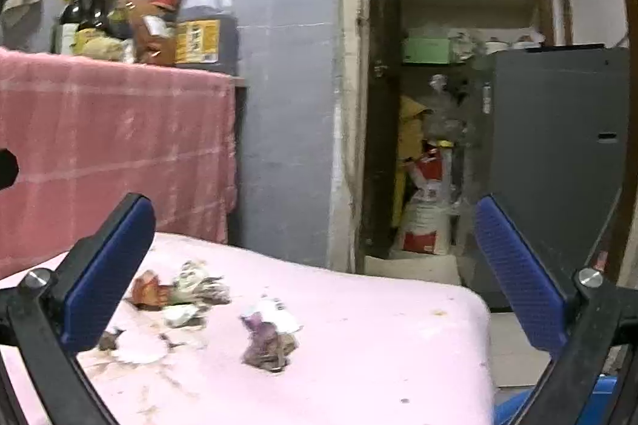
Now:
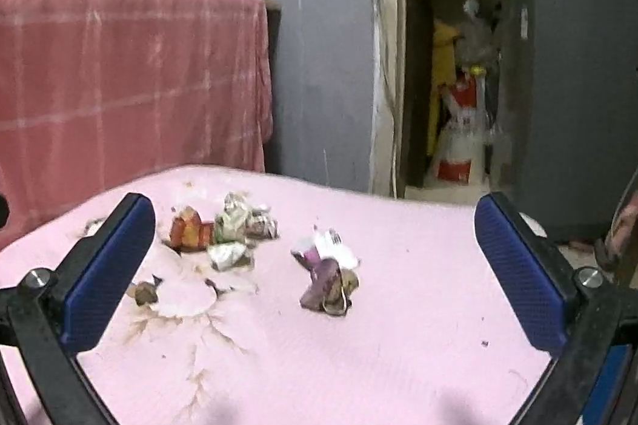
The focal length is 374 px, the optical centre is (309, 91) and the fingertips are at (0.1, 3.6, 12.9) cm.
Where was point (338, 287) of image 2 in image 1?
[275, 347]
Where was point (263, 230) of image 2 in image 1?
[214, 295]
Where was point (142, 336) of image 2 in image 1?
[102, 375]
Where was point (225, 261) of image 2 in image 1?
[178, 319]
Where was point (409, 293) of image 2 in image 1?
[341, 356]
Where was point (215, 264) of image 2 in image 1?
[169, 321]
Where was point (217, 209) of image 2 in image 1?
[174, 274]
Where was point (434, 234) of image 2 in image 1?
[372, 305]
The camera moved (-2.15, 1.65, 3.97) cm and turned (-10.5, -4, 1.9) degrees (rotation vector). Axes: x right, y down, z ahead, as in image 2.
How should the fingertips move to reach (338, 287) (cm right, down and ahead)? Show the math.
Match in image 1: (275, 347)
Lens distortion: too large to triangulate
Depth by eye ≈ 22.8 cm
Right of the camera ≈ 2.0 cm
Down from the camera ≈ 13.3 cm
Offset = (right, down, depth) − fingertips = (2.0, 13.3, 22.8) − (0.1, 3.6, 12.9) = (1.9, 9.7, 9.9) cm
Would closing now pinch that exact spot? no
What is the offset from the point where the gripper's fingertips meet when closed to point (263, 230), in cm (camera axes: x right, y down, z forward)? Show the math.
Match in image 1: (214, 295)
Lens distortion: too large to triangulate
Depth by eye ≈ 32.1 cm
Right of the camera ≈ -4.2 cm
Down from the camera ≈ 12.6 cm
Offset = (right, down, depth) − fingertips = (-4.2, 12.6, 32.1) − (0.1, 3.6, 12.9) = (-4.3, 9.0, 19.2) cm
Would closing now pinch that exact spot? no
